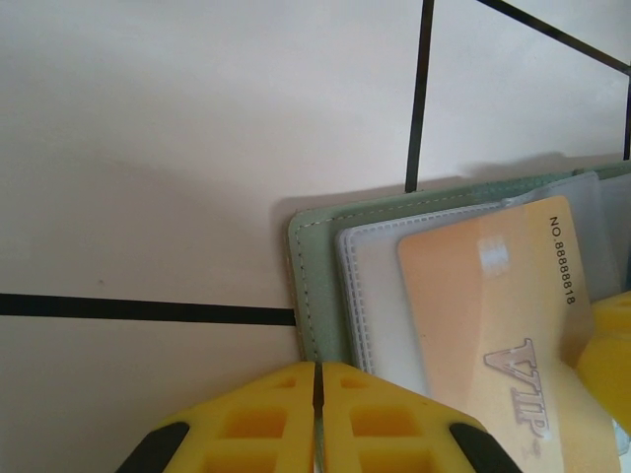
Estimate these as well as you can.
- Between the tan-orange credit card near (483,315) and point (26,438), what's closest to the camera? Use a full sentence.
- Between the tan-orange credit card near (483,315) and point (26,438), the one more in the foreground is point (26,438).
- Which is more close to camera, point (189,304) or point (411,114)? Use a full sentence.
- Point (189,304) and point (411,114) differ in depth, and the closer of them is point (189,304).
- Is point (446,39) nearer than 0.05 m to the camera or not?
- no
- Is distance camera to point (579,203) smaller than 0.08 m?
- no
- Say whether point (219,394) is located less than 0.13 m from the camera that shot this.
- yes
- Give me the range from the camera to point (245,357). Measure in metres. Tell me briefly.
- The camera sees point (245,357) at a depth of 0.089 m.
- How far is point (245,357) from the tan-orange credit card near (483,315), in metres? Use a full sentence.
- In the real scene, point (245,357) and the tan-orange credit card near (483,315) are separated by 0.061 m, point to point.
